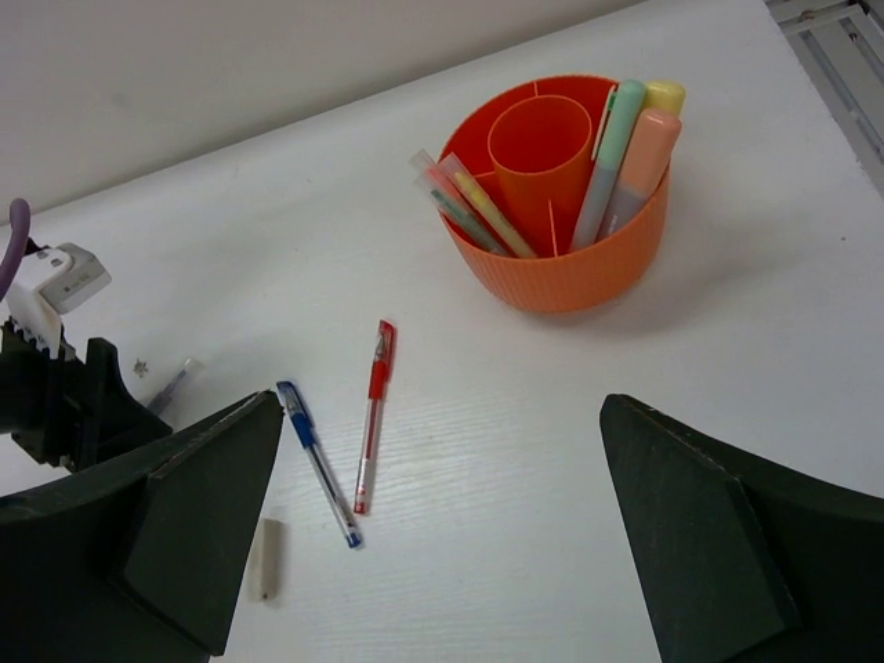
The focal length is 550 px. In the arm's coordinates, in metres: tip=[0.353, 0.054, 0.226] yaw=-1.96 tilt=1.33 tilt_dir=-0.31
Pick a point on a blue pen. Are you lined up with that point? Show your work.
Blue pen: pixel (319, 463)
Where the gripper would land if lowered vertically: (553, 514)
Gap right in the image ≈ -0.168 m
Gap up in the image ≈ 0.041 m
Image right, in the arm's axes = (cos(yaw), sin(yaw)) = (cos(-1.96), sin(-1.96)) = (-0.379, -0.925)
Image up, in the arm's axes = (-sin(yaw), cos(yaw)) = (0.925, -0.379)
Move = gap right · image right + gap up · image up = -0.168 · (-0.379, -0.925) + 0.041 · (0.925, -0.379) = (0.102, 0.140) m
Target = tip + move = (0.353, 0.054) + (0.102, 0.140) = (0.455, 0.194) m
Distance to move = √(0.102² + 0.140²) = 0.173 m
Lined up (within 0.02 m)? 0.173 ≥ 0.02, so no
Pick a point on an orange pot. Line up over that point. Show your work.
Orange pot: pixel (567, 276)
Where the gripper would land if lowered vertically: (553, 514)
Gap right in the image ≈ 0.029 m
Gap up in the image ≈ 0.127 m
Image right, in the arm's axes = (cos(yaw), sin(yaw)) = (cos(-1.96), sin(-1.96)) = (-0.379, -0.925)
Image up, in the arm's axes = (-sin(yaw), cos(yaw)) = (0.925, -0.379)
Move = gap right · image right + gap up · image up = 0.029 · (-0.379, -0.925) + 0.127 · (0.925, -0.379) = (0.106, -0.075) m
Target = tip + move = (0.353, 0.054) + (0.106, -0.075) = (0.459, -0.021) m
Distance to move = √(0.106² + (-0.075)²) = 0.130 m
Lined up already (within 0.02 m)? 0.130 ≥ 0.02, so no
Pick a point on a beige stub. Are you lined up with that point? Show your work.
Beige stub: pixel (270, 557)
Where the gripper would land if lowered vertically: (553, 514)
Gap right in the image ≈ -0.198 m
Gap up in the image ≈ -0.024 m
Image right, in the arm's axes = (cos(yaw), sin(yaw)) = (cos(-1.96), sin(-1.96)) = (-0.379, -0.925)
Image up, in the arm's axes = (-sin(yaw), cos(yaw)) = (0.925, -0.379)
Move = gap right · image right + gap up · image up = -0.198 · (-0.379, -0.925) + (-0.024) · (0.925, -0.379) = (0.053, 0.192) m
Target = tip + move = (0.353, 0.054) + (0.053, 0.192) = (0.406, 0.246) m
Distance to move = √(0.053² + 0.192²) = 0.199 m
Lined up (within 0.02 m)? 0.199 ≥ 0.02, so no
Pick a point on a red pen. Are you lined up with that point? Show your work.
Red pen: pixel (375, 416)
Where the gripper would land if lowered vertically: (553, 514)
Gap right in the image ≈ -0.125 m
Gap up in the image ≈ 0.074 m
Image right, in the arm's axes = (cos(yaw), sin(yaw)) = (cos(-1.96), sin(-1.96)) = (-0.379, -0.925)
Image up, in the arm's axes = (-sin(yaw), cos(yaw)) = (0.925, -0.379)
Move = gap right · image right + gap up · image up = -0.125 · (-0.379, -0.925) + 0.074 · (0.925, -0.379) = (0.116, 0.088) m
Target = tip + move = (0.353, 0.054) + (0.116, 0.088) = (0.469, 0.142) m
Distance to move = √(0.116² + 0.088²) = 0.146 m
Lined up (within 0.02 m)? 0.146 ≥ 0.02, so no
